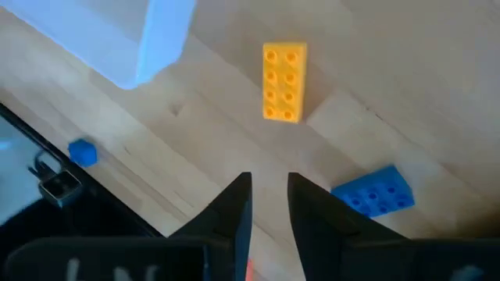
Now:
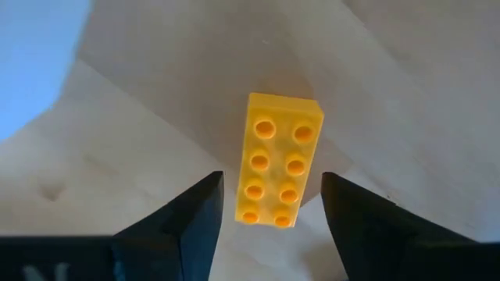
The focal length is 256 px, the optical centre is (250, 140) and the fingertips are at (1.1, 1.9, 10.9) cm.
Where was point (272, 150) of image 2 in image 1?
[276, 68]
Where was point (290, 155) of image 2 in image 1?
[286, 71]
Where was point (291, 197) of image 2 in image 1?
[290, 98]
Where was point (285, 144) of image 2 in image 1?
[282, 64]
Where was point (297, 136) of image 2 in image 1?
[288, 59]
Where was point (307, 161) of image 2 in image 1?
[296, 75]
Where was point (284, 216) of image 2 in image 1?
[288, 112]
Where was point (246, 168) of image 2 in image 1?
[264, 80]
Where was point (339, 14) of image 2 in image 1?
out of view
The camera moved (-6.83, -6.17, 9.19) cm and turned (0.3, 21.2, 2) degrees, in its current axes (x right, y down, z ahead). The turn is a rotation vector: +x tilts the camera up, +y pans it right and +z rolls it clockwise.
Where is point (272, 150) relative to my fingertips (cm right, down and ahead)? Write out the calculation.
Match in image 1: (276, 68)
Lens distortion: small
Without the rotation = (276, 68) rotated by (-0.3, -21.2, -2) degrees = (177, 68)
Parallax in x = 177 - 272 = -95 px
Pixels from centre = 177 - 250 = -73 px
Depth = (focal length * move right - pixels from centre * move ahead) / parallax = (256 * (-6.83) - (-73) * 9.19) / (-95) = (-1748.48 - (-670.87)) / (-95) = -1077.61 / (-95) = 11.3 cm
Right of the camera = (x - centre x) * depth / focal length = (272 - 250) * 11.3 / 256 = 1.0 cm
Down from the camera = (y - centre y) * depth / focal length = (150 - 140) * 11.3 / 256 = 0.4 cm
From the fingertips = (right, down, depth) - fingertips = (1.0, 0.4, 11.3) - (1.1, 1.9, 10.9) = (-0.1, -1.5, 0.4) cm
If I closed now, would that point be between the fingertips? maybe
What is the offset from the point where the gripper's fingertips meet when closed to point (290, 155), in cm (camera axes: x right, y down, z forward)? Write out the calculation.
Match in image 1: (286, 71)
Lens distortion: small
Without the rotation = (286, 71) rotated by (-0.3, -21.2, -2) degrees = (188, 72)
Parallax in x = 188 - 290 = -102 px
Pixels from centre = 188 - 250 = -62 px
Depth = (focal length * move right - pixels from centre * move ahead) / parallax = (256 * (-6.83) - (-62) * 9.19) / (-102) = (-1748.48 - (-569.78)) / (-102) = -1178.7 / (-102) = 11.6 cm
Right of the camera = (x - centre x) * depth / focal length = (290 - 250) * 11.6 / 256 = 1.8 cm
Down from the camera = (y - centre y) * depth / focal length = (155 - 140) * 11.6 / 256 = 0.7 cm
From the fingertips = (right, down, depth) - fingertips = (1.8, 0.7, 11.6) - (1.1, 1.9, 10.9) = (0.7, -1.2, 0.7) cm
If I closed now, would that point be between the fingertips? maybe
